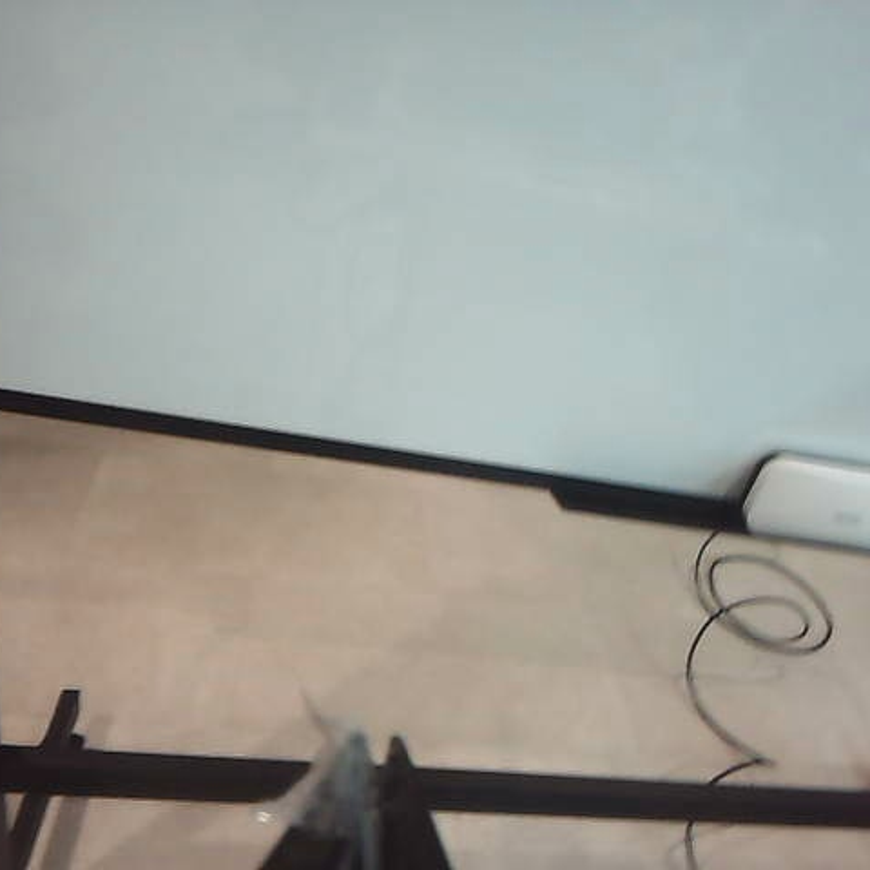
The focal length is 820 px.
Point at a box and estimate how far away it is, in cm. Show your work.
Pixel: (836, 504)
Edges: (831, 545), (842, 462)
Size in pixels = √((842 − 831)² + (545 − 462)²) = 84 px
Physical size ≈ 6.2 cm
Distance from the camera = focal length × physical size / size in pixels = 820 × 6.2 / 84 = 60.5 cm
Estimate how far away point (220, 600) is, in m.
1.333
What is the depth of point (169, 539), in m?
1.424
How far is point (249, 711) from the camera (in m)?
1.172
